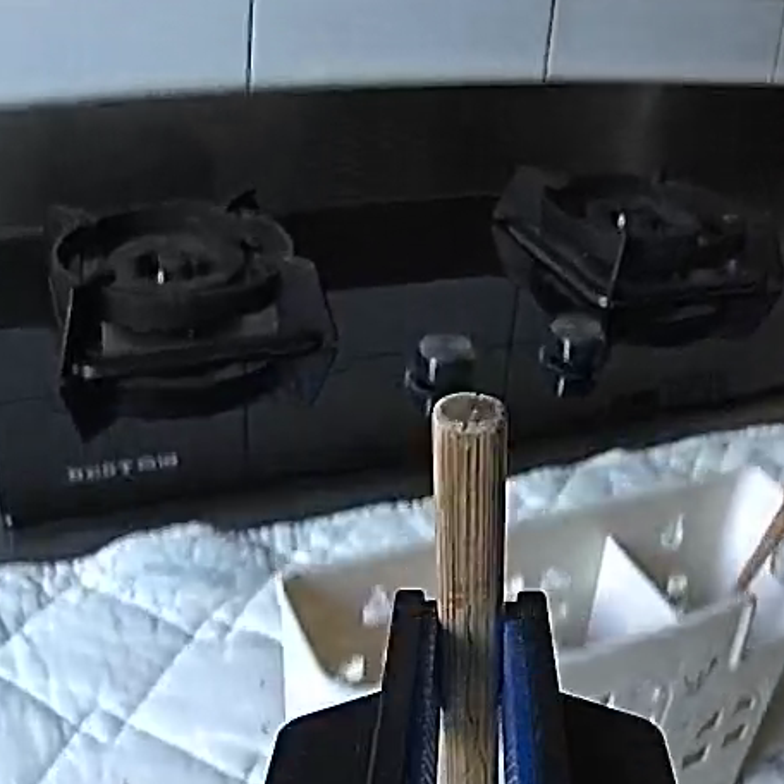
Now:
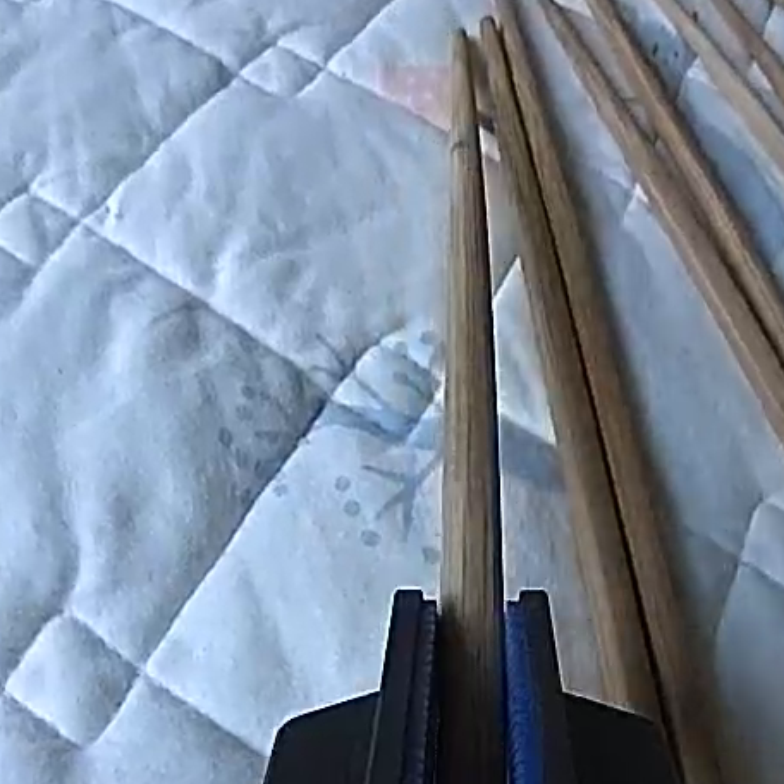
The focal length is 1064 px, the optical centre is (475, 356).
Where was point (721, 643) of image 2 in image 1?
out of view
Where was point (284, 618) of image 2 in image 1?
out of view
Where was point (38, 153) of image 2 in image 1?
out of view
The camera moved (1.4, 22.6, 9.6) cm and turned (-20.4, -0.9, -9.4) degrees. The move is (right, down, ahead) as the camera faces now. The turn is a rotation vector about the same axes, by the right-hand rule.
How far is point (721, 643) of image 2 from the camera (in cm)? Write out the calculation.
Same point in image 1: out of view, so can't triangulate
Depth by eye ≈ 17.2 cm
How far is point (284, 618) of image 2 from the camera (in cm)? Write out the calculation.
Same point in image 1: out of view, so can't triangulate
Depth by eye ≈ 15.9 cm
